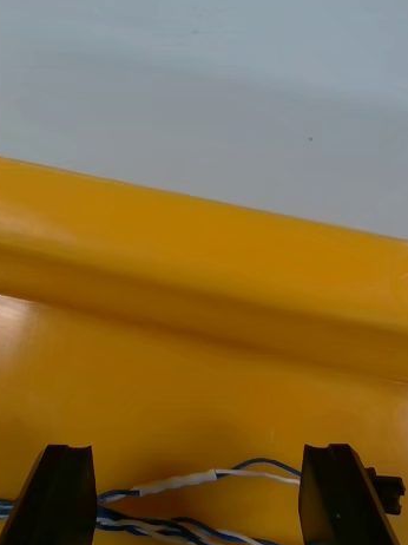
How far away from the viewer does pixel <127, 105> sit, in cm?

15.2 cm

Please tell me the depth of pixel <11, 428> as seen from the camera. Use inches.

5.2 in

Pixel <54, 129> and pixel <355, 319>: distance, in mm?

119 mm

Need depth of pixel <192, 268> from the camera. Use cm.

7.4 cm

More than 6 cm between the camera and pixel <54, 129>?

Yes

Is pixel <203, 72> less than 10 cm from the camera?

No

